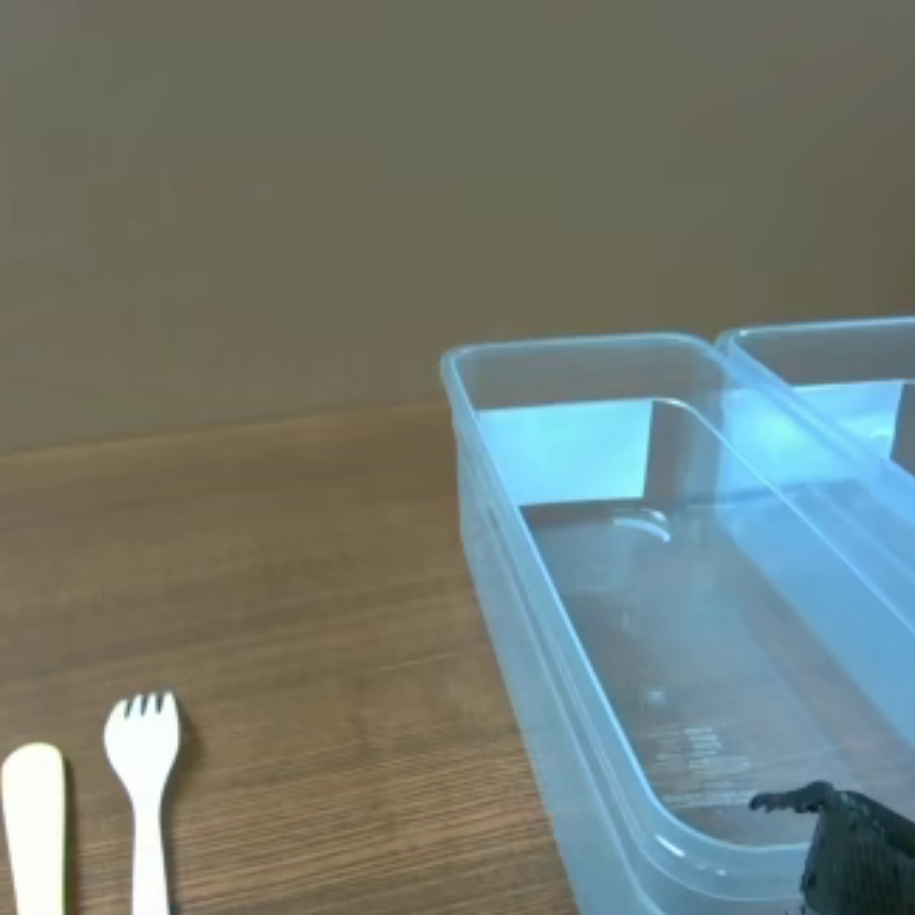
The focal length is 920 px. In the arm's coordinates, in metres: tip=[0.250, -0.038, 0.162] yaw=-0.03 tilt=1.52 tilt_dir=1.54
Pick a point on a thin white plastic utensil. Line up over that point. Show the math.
Thin white plastic utensil: at (38, 800)
Going straight down, the gripper lands: below the picture
Offset right in the picture ≈ -0.126 m
Offset up in the picture ≈ 0.170 m
Picture right, in the arm's axes = (cos(yaw), sin(yaw)) = (cos(-0.03), sin(-0.03)) = (1.000, -0.030)
Picture up, in the arm's axes = (-sin(yaw), cos(yaw)) = (0.030, 1.000)
Move = offset right × picture right + offset up × picture up = -0.126 × (1.000, -0.030) + 0.170 × (0.030, 1.000) = (-0.121, 0.174) m
Target = tip + move = (0.250, -0.038) + (-0.121, 0.174) = (0.129, 0.136) m
Distance to move = √((-0.121)² + 0.174²) = 0.212 m
Already lined up (within 0.02 m)? 0.212 ≥ 0.02, so no
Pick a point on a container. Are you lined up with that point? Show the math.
Container: at (752, 645)
Going straight down, the gripper lands: below the picture
Offset right in the picture ≈ 0.158 m
Offset up in the picture ≈ 0.250 m
Picture right, in the arm's axes = (cos(yaw), sin(yaw)) = (cos(-0.03), sin(-0.03)) = (1.000, -0.030)
Picture up, in the arm's axes = (-sin(yaw), cos(yaw)) = (0.030, 1.000)
Move = offset right × picture right + offset up × picture up = 0.158 × (1.000, -0.030) + 0.250 × (0.030, 1.000) = (0.166, 0.245) m
Target = tip + move = (0.250, -0.038) + (0.166, 0.245) = (0.416, 0.207) m
Distance to move = √(0.166² + 0.245²) = 0.296 m
Lined up (within 0.02 m)? 0.296 ≥ 0.02, so no
